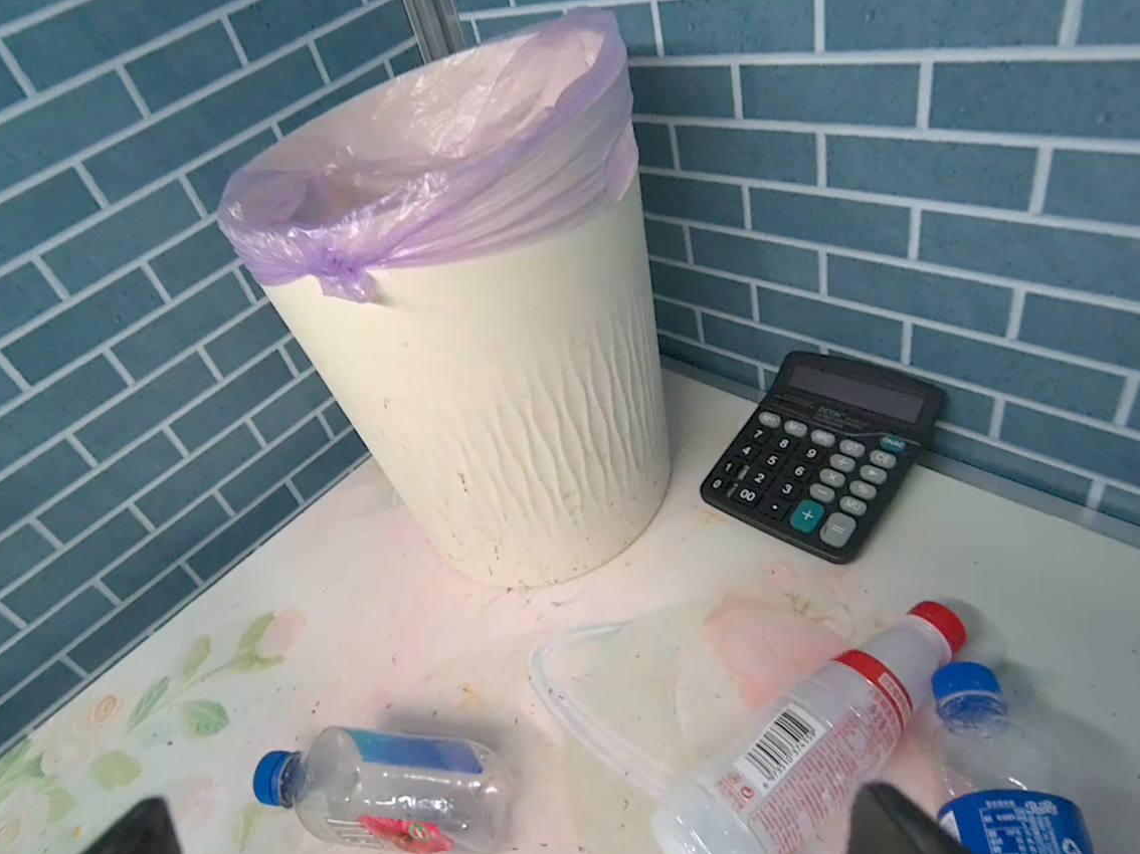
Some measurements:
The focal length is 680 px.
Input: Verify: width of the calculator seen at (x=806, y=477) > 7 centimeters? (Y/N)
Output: Y
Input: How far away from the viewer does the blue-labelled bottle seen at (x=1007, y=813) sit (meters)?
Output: approximately 0.292 meters
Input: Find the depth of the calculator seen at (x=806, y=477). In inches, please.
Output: approximately 19.5 inches
